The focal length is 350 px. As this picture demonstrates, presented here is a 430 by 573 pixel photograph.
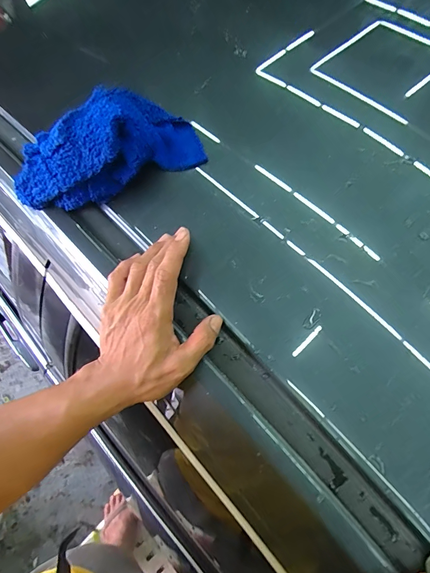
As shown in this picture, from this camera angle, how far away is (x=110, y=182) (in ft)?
1.279

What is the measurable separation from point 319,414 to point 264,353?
2.94 inches

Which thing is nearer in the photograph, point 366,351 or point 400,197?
point 366,351

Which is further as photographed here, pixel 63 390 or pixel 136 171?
pixel 136 171

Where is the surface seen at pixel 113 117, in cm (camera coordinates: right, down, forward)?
(-10.3, -17.2, 35.1)

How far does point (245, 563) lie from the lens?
63.6 cm

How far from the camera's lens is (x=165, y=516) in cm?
65.4

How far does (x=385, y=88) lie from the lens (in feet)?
1.349

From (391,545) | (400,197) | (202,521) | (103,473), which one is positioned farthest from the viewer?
(103,473)

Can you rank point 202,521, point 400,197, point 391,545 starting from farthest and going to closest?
point 202,521 > point 400,197 > point 391,545

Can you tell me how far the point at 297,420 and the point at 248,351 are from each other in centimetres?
7.8

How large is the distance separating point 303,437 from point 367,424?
5.9 centimetres

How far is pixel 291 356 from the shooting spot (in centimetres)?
33.6

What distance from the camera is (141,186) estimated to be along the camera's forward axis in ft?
1.337

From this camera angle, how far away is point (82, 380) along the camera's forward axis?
343 mm

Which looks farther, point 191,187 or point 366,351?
point 191,187

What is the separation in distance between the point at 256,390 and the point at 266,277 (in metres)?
0.113

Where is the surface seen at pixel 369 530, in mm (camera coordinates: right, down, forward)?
(134, 212, 300)

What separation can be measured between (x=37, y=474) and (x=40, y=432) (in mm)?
49

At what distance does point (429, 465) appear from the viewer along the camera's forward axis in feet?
0.998

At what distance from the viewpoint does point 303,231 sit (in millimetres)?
368

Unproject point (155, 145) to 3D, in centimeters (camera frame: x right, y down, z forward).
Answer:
(-6.7, -15.9, 38.9)

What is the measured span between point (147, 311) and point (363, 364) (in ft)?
0.686
